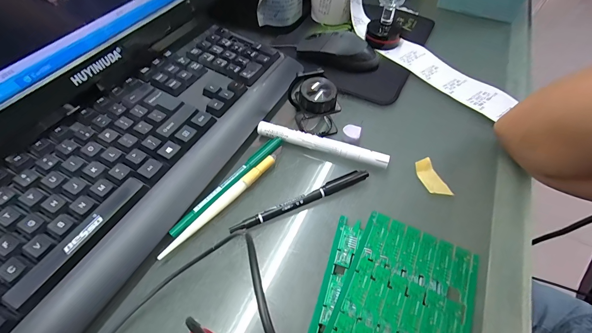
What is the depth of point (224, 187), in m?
0.27
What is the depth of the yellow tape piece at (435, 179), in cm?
28.2
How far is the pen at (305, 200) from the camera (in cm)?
26.3
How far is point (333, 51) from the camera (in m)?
0.37
